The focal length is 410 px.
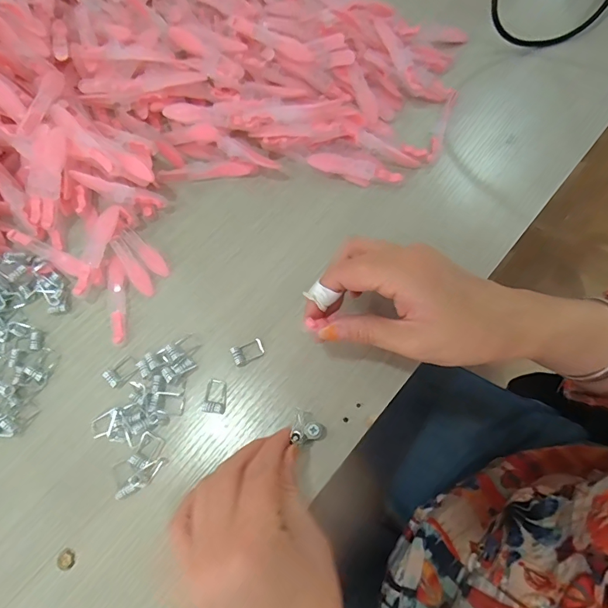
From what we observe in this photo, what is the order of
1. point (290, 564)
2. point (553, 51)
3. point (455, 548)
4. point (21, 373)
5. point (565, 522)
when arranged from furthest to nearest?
point (553, 51) > point (455, 548) > point (21, 373) > point (565, 522) > point (290, 564)

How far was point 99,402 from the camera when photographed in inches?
11.66

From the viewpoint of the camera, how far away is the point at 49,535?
269 millimetres

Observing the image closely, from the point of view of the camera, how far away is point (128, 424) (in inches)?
11.24

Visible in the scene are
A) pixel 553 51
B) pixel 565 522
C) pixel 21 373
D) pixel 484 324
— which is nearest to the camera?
pixel 484 324

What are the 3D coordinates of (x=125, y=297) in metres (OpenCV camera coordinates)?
(-0.142, -0.005, 0.327)

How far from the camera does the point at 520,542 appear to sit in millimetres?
269

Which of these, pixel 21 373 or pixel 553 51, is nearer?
pixel 21 373

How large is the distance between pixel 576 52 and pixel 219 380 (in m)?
0.43

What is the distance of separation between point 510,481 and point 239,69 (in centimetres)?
43.5

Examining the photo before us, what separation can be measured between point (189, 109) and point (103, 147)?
0.08 meters

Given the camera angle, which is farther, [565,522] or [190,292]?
[190,292]

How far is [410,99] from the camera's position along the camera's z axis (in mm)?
373

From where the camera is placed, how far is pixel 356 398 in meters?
0.29

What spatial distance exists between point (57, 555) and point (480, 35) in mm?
542

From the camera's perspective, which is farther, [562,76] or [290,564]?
[562,76]

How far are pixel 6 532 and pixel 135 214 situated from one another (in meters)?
0.24

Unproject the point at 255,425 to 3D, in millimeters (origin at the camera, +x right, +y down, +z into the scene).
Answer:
(-34, 84, 286)

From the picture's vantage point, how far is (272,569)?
193 millimetres

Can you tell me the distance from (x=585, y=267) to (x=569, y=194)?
0.20m

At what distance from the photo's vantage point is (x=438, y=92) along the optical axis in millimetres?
372

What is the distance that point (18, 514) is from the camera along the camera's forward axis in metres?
0.27

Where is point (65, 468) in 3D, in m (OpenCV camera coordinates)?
(-0.164, 0.113, 0.284)
